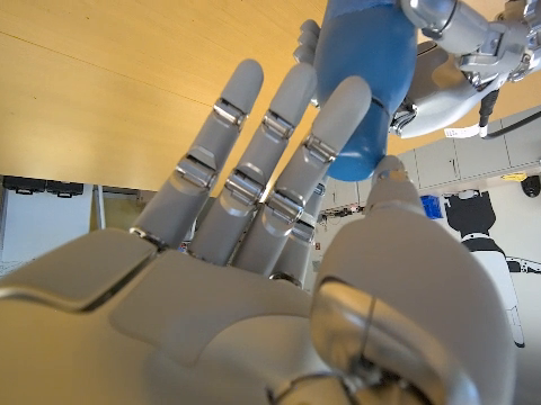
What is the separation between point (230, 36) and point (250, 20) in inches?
2.24

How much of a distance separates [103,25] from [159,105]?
248 millimetres

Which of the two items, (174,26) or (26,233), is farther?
(26,233)

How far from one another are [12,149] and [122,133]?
16.85 inches

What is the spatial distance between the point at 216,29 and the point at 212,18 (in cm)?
2.6

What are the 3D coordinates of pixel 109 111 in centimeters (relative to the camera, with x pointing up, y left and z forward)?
(24.3, 46.4, 76.1)

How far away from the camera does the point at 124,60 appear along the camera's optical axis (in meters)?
0.57

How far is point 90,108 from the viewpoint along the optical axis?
2.442 ft

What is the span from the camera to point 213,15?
0.49 m

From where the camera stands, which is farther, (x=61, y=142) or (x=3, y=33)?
(x=61, y=142)

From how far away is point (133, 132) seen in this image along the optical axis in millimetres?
884

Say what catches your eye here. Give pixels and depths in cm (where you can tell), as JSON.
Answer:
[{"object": "wooden table", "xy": [76, 102], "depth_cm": 71.4}, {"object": "blue bottle", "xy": [362, 79]}]

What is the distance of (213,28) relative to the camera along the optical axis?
517 mm

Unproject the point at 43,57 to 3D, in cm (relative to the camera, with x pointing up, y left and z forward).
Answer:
(27.6, 46.7, 55.2)

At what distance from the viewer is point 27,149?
3.179 ft

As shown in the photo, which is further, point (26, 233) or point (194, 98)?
point (26, 233)

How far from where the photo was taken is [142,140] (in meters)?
0.95

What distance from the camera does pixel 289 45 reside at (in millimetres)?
569
